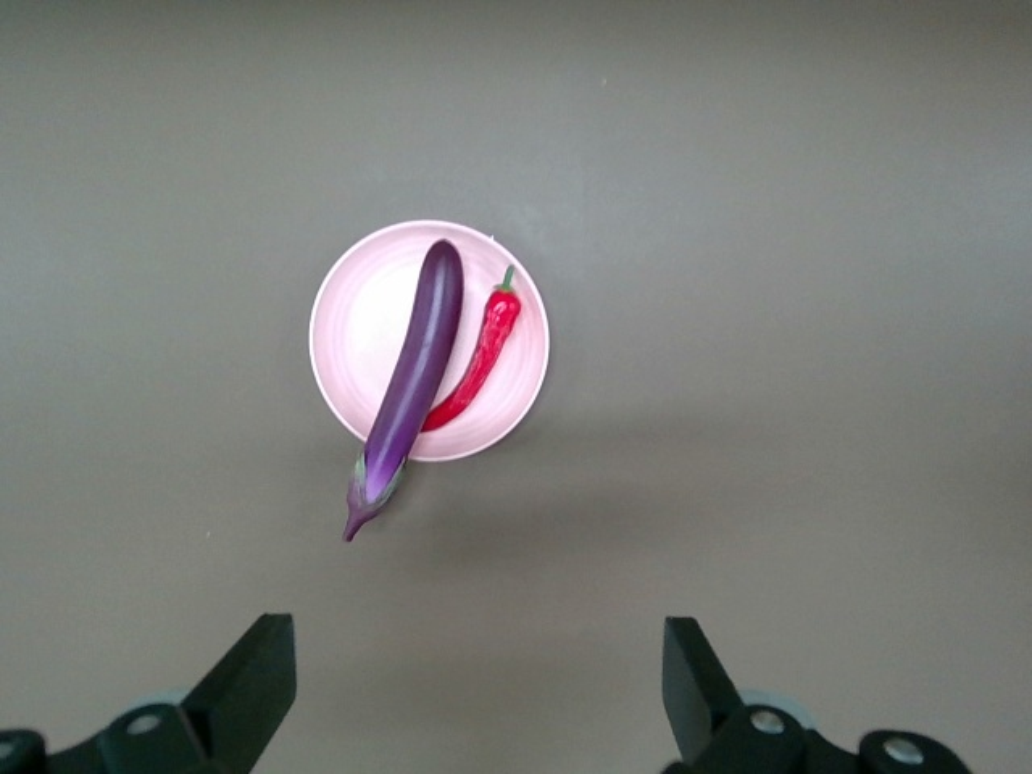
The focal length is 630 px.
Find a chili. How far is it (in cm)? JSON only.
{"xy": [503, 305], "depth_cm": 51.2}
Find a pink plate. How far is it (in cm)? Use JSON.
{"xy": [363, 302], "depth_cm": 52.8}
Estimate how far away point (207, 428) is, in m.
0.548
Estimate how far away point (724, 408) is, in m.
0.548
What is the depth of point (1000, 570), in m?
0.566
